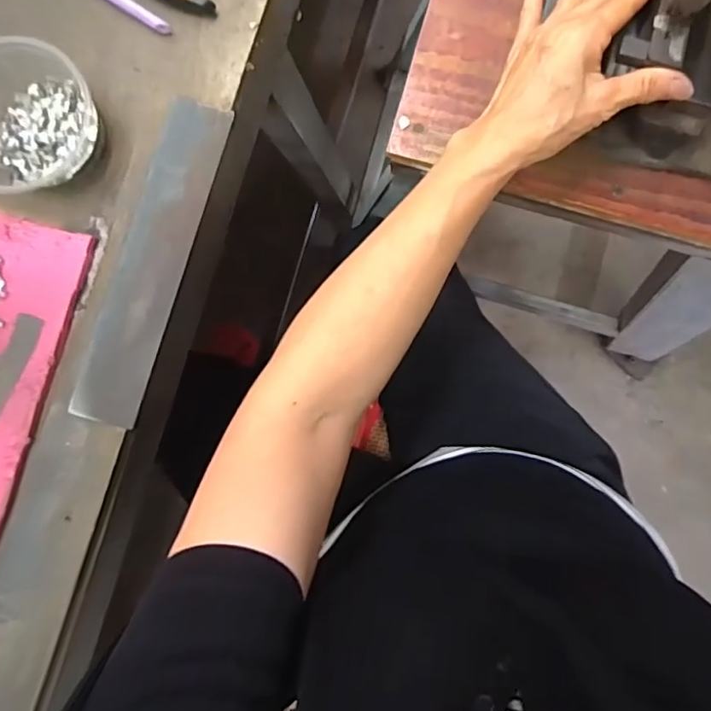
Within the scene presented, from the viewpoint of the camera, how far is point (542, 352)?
104.8 centimetres

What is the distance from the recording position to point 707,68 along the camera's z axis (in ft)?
0.972

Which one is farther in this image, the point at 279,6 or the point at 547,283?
the point at 547,283

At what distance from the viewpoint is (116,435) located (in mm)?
429

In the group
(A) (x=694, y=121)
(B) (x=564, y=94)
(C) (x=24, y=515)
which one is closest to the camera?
(B) (x=564, y=94)

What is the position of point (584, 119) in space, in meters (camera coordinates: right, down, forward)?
(0.141, -0.145, 0.289)

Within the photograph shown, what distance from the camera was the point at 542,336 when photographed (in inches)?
40.93

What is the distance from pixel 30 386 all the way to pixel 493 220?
0.821m

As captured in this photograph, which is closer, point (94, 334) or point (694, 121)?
point (694, 121)

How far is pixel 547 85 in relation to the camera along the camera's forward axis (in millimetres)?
281

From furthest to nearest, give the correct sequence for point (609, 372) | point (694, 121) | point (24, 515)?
point (609, 372) → point (24, 515) → point (694, 121)

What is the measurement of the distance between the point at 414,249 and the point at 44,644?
38.3 cm

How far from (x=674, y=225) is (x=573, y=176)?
9.6 centimetres

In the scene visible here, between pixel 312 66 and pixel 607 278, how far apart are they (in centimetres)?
77.0

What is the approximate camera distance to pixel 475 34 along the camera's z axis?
0.408m

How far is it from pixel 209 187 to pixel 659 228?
367 mm

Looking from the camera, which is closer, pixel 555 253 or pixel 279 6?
pixel 279 6

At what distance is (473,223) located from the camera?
12.63 inches

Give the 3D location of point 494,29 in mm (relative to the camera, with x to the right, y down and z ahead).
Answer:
(119, -281, 402)

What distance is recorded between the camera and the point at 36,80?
1.300ft

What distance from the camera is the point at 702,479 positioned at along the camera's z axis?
1.032m

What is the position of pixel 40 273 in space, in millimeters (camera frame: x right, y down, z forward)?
(-225, -65, 412)

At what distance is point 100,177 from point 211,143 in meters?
0.089
